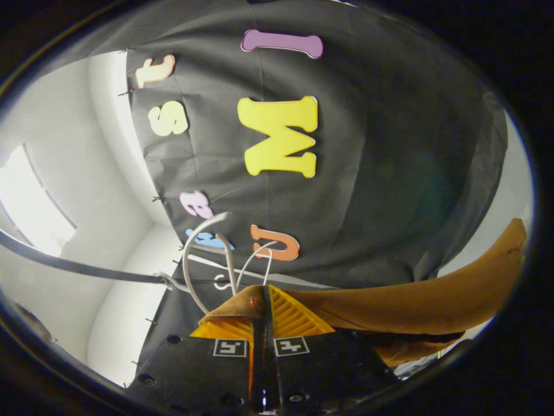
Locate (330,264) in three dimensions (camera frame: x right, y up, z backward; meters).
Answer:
(0.295, -0.340, -0.922)

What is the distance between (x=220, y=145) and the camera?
27.63 inches

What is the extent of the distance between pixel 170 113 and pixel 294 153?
60.0 cm

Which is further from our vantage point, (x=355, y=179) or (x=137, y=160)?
(x=137, y=160)

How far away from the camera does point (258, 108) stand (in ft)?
1.886

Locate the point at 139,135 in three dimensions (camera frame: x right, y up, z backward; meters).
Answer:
(-0.741, 0.466, -0.737)

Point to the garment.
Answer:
(434,300)

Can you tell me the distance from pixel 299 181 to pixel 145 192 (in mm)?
1686

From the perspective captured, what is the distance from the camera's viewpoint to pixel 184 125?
0.666 metres

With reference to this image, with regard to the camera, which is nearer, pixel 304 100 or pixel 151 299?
pixel 304 100

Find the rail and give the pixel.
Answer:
[59, 263]

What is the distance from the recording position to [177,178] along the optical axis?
2.836 ft

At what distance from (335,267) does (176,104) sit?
119.5cm

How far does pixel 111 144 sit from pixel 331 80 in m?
1.976

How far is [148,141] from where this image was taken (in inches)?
29.59

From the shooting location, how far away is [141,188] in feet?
5.055

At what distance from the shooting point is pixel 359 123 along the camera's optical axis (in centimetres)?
53.9

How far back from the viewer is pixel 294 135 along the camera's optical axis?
61.3 cm

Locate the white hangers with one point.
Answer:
(230, 264)

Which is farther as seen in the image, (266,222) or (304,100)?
(266,222)
